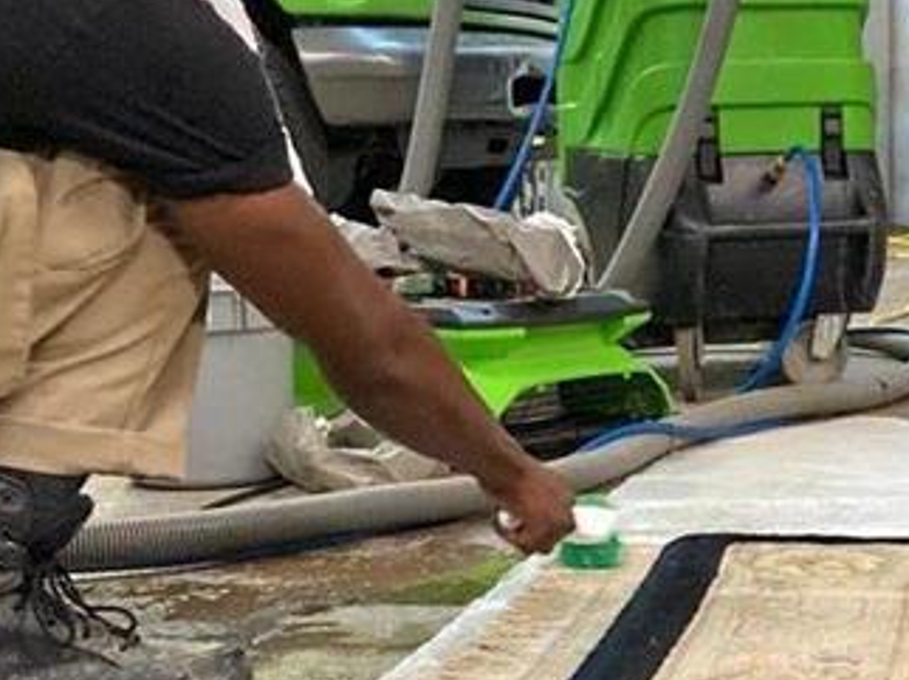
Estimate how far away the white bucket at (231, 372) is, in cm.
229.9
